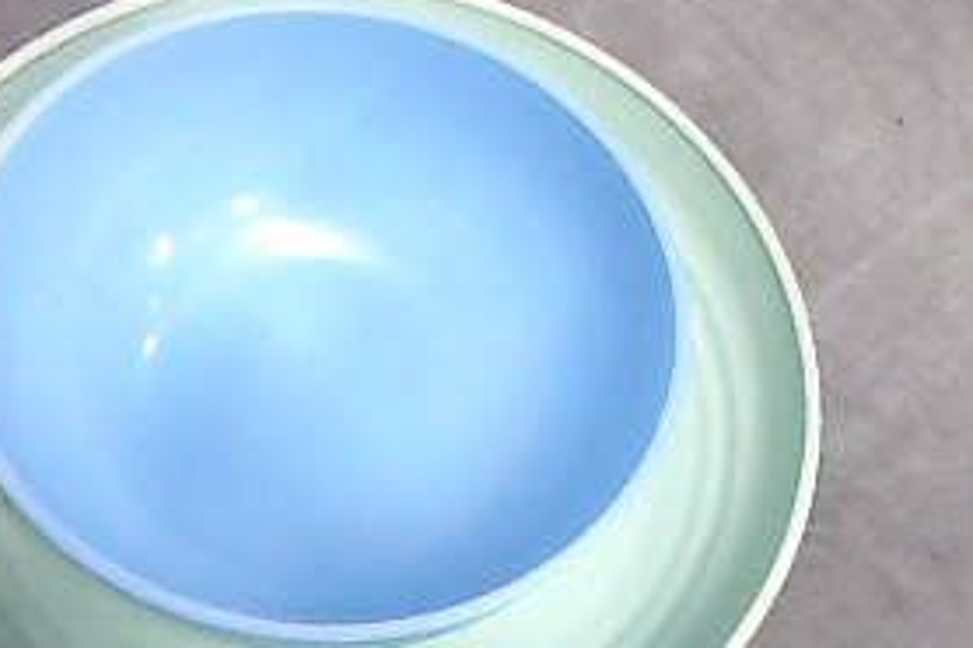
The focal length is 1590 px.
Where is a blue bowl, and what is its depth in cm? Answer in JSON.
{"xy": [309, 299], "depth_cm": 35.3}
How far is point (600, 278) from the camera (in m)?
0.344
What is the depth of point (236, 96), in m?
0.333
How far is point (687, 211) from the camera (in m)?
0.369
